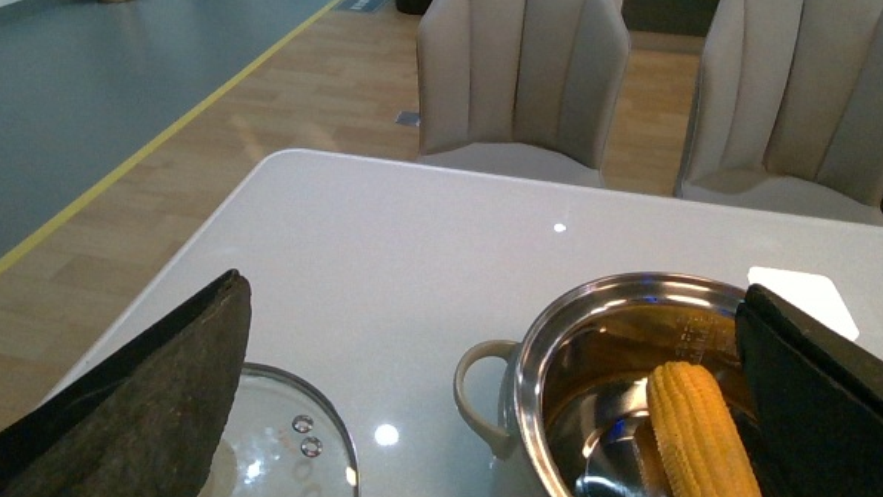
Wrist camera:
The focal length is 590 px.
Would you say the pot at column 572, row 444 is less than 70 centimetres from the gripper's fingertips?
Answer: Yes.
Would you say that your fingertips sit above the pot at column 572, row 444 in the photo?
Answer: Yes.
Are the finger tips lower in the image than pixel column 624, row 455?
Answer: No.
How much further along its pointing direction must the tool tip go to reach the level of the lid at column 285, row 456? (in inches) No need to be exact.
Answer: 8 inches.
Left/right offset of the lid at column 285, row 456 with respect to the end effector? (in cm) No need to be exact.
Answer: Left: 13 centimetres.
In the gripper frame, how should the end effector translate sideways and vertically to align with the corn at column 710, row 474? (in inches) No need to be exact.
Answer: Right: 6 inches, then down: 10 inches.
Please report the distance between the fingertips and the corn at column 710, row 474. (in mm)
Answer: 310 millimetres.
